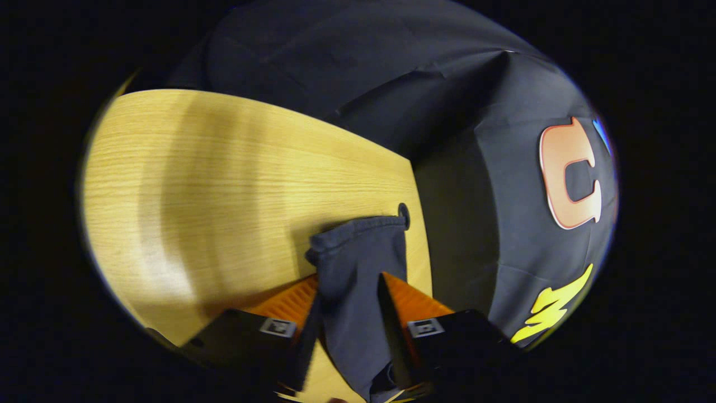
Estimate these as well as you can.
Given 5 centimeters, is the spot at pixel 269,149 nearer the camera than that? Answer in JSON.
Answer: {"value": false}
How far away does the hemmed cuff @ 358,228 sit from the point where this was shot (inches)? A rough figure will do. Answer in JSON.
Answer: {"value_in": 7}
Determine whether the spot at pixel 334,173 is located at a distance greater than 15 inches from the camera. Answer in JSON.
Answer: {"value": false}
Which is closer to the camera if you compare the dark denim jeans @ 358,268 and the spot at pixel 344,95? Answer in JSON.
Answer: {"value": "dark denim jeans @ 358,268"}
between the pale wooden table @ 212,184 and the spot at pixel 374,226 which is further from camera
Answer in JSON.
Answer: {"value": "spot at pixel 374,226"}
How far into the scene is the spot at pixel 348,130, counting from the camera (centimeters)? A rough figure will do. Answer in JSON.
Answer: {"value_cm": 48}
